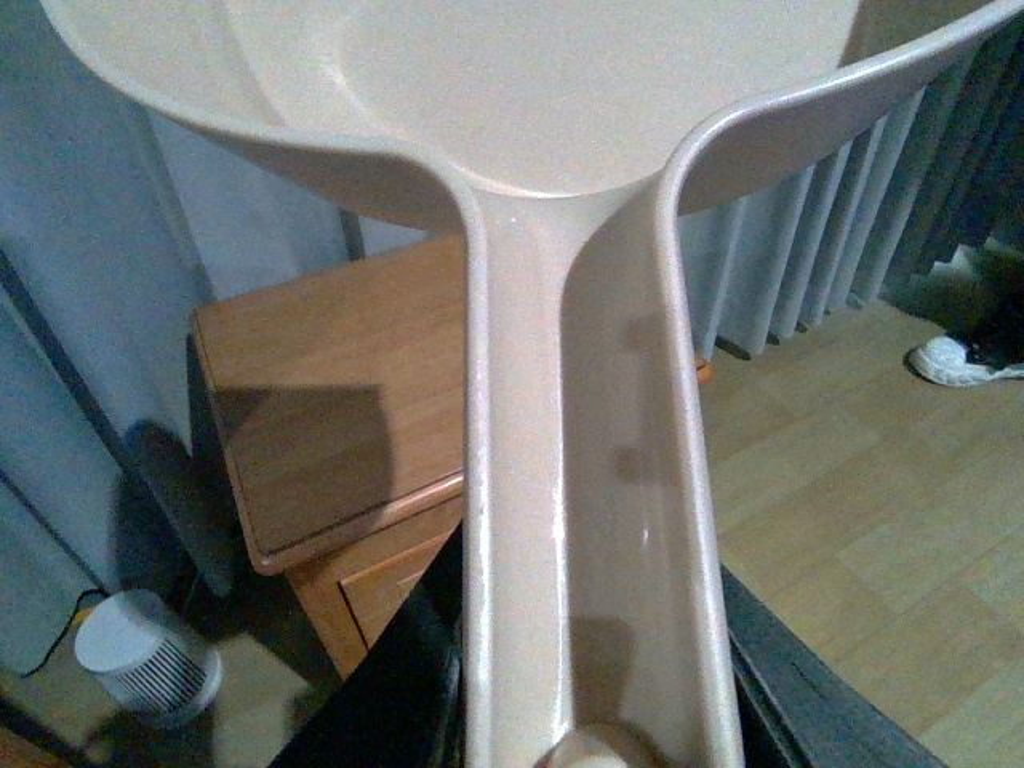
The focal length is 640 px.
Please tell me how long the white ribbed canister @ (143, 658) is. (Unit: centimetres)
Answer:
My estimate is 20.9 centimetres.
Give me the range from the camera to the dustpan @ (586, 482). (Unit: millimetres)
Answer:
Roughly 90 millimetres from the viewpoint.
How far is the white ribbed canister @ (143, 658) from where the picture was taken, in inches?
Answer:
I'd estimate 30.9 inches.
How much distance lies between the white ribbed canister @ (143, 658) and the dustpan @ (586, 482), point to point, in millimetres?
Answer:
Around 895 millimetres, point to point.
